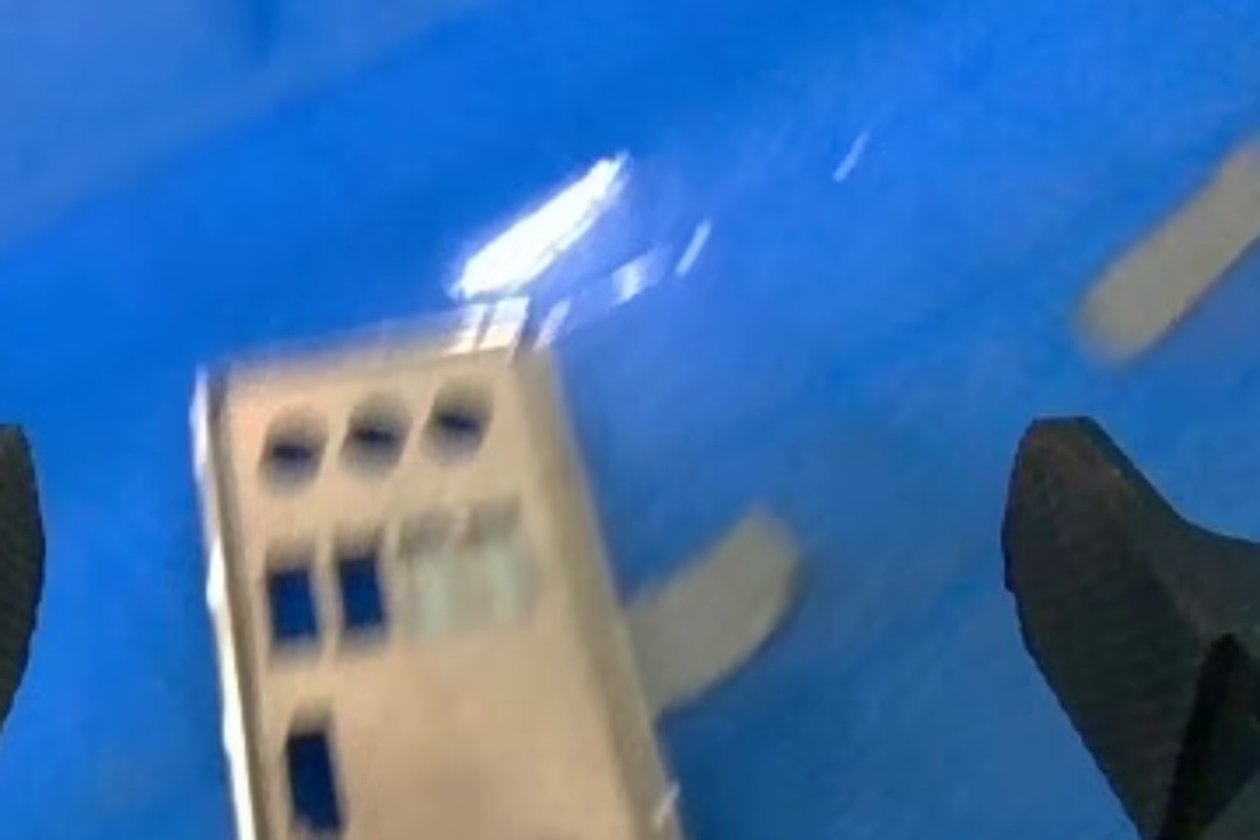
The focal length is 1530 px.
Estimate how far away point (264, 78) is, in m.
0.249
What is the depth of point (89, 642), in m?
0.195
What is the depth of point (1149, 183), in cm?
22.7
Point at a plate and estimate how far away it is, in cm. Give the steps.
Pixel: (439, 740)
Edge pixels: (228, 745), (649, 699)
Span in the image = sqrt((649 - 228)^2 + (745 - 699)^2) = 424 px
Actual span: about 4.9 cm
Distance from the camera = focal length * actual span / span in the image = 1530 * 4.9 / 424 = 17.7 cm
